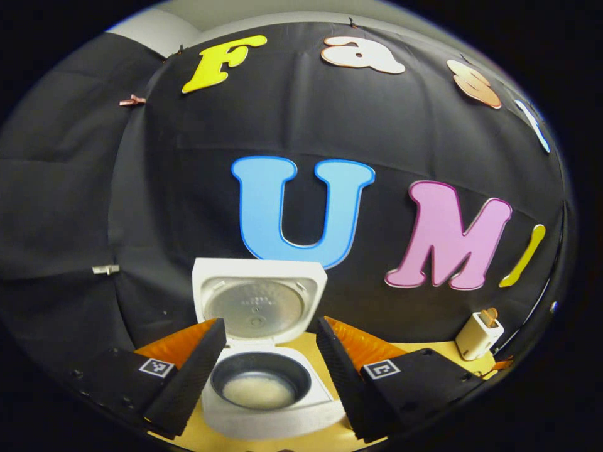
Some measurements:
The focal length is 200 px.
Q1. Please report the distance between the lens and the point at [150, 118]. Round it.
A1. About 18 inches

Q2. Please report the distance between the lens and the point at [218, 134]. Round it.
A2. About 18 inches

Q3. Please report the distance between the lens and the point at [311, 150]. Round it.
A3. About 17 inches

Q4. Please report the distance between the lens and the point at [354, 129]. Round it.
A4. About 16 inches

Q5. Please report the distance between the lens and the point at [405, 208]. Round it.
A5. About 16 inches

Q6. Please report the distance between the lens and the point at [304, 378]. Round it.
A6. About 12 inches

